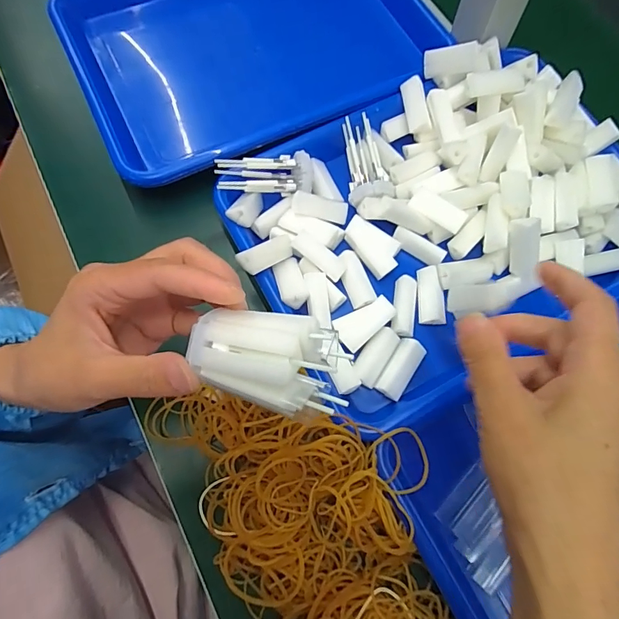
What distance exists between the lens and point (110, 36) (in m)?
0.45

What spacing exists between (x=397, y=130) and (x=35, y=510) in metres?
0.39

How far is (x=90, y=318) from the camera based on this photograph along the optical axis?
0.690 feet

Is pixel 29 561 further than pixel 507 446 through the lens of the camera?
Yes

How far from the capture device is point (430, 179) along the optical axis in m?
0.35

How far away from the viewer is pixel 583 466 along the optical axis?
14.9 centimetres

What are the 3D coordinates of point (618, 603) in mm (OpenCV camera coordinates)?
(106, 100, 134)

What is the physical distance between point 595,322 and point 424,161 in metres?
0.23

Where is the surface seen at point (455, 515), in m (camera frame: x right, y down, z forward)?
(0.102, 0.143, 0.281)

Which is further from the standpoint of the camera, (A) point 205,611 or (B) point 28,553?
(A) point 205,611

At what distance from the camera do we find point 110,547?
0.991ft

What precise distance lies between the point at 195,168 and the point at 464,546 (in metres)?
0.35

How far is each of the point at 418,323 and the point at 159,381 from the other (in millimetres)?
201

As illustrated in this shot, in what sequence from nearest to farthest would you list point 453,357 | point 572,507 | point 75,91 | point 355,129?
point 572,507
point 453,357
point 355,129
point 75,91

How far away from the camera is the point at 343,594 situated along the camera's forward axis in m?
0.25

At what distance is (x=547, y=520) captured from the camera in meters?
0.14

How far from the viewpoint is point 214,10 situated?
47.2 centimetres

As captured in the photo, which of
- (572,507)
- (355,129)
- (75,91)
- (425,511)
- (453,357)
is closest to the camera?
(572,507)

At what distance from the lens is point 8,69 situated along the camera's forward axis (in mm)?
435

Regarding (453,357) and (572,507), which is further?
(453,357)

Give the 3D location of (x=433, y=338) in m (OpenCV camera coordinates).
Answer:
(0.098, 0.023, 0.319)

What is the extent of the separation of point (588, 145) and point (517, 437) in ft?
0.99

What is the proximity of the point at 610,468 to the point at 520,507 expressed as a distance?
0.122ft
